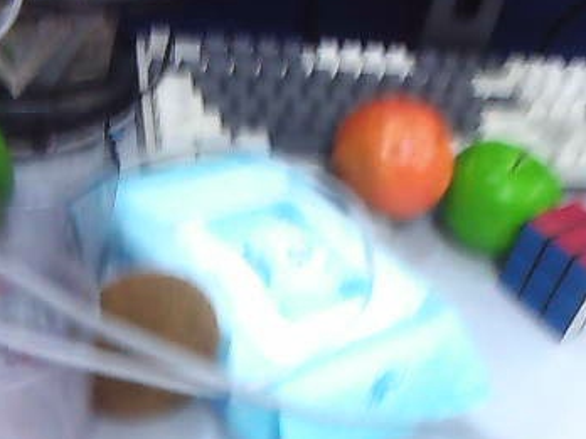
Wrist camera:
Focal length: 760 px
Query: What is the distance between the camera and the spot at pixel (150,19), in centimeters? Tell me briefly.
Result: Somewhere near 59.9 cm.
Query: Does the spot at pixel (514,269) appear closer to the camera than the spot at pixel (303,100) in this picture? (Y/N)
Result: Y
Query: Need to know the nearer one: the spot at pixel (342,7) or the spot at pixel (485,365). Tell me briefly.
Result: The spot at pixel (485,365) is in front.
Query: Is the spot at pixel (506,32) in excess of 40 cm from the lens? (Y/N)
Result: Y
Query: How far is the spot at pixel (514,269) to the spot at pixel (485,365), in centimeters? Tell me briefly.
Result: Estimated: 7.3 cm.
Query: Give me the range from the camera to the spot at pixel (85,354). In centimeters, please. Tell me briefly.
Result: It's roughly 28.7 cm from the lens.
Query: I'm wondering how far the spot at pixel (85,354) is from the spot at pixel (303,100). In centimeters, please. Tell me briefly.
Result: Straight line: 30.7 cm.
